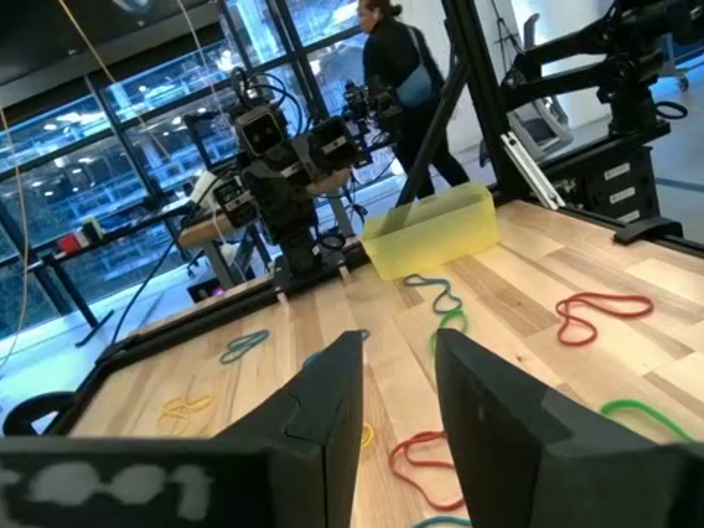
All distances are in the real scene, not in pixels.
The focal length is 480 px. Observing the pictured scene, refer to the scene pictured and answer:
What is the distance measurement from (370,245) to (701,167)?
112.11 inches

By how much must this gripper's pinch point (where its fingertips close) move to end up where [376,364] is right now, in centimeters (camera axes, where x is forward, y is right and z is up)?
(37.8, 1.3, -8.3)

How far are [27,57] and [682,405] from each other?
495.6cm

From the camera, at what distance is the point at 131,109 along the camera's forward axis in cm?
410.2

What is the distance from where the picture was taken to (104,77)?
4.028 metres

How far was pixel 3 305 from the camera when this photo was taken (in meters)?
4.325

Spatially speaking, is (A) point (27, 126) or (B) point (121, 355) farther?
(A) point (27, 126)

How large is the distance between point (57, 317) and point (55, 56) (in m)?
2.256

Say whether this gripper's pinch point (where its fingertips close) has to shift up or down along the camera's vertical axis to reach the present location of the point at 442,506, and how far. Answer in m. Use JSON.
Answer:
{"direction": "down", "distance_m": 0.134}

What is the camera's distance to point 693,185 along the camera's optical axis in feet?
8.174

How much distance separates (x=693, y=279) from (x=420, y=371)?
25.3 cm

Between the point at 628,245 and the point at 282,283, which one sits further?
the point at 282,283

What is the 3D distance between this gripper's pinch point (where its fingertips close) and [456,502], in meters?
0.236

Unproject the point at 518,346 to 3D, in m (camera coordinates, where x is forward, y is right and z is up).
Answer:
(0.420, 0.148, -0.074)

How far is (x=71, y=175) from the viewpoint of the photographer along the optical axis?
415.3 centimetres

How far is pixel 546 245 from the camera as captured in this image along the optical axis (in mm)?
582

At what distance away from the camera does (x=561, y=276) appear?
50.1 centimetres

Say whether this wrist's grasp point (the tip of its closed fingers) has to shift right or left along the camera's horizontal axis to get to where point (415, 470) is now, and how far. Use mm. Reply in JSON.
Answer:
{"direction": "right", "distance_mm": 34}

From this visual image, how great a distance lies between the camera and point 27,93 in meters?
3.963

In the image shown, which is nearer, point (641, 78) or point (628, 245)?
point (628, 245)

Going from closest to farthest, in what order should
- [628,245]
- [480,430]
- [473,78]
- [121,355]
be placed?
[480,430], [628,245], [473,78], [121,355]

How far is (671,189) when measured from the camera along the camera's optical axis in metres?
2.553

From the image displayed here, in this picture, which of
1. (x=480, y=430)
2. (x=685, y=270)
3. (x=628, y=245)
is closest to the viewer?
(x=480, y=430)

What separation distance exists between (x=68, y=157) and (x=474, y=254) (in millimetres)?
4439

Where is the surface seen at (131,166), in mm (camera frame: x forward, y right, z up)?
(4221, -1950, 861)

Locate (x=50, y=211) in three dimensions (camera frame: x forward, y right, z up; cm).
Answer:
(419.1, -264.8, 45.7)

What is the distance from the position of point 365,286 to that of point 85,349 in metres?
3.626
